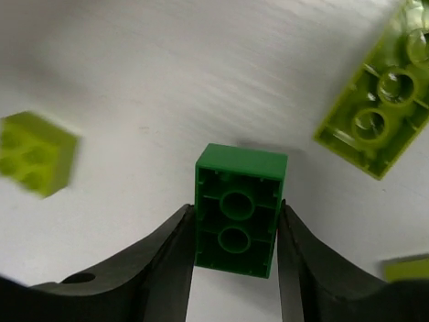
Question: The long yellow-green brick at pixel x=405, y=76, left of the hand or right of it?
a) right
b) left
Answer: a

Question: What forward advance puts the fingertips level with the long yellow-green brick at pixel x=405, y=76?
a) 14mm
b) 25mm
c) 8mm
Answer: b

